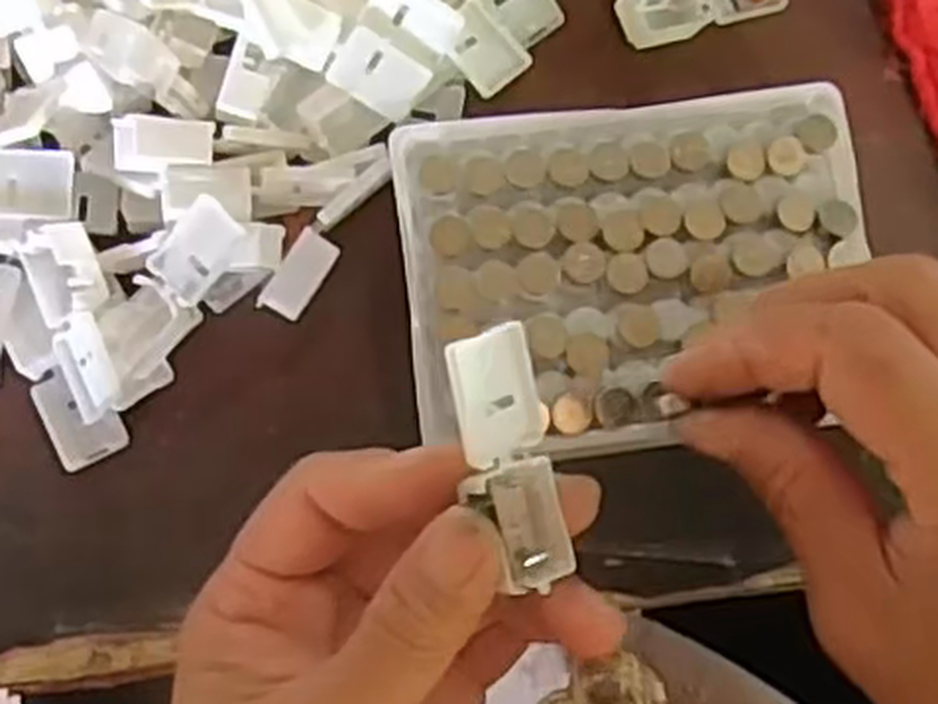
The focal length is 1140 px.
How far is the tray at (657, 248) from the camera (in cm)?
31.3
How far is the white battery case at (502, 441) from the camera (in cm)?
24.0
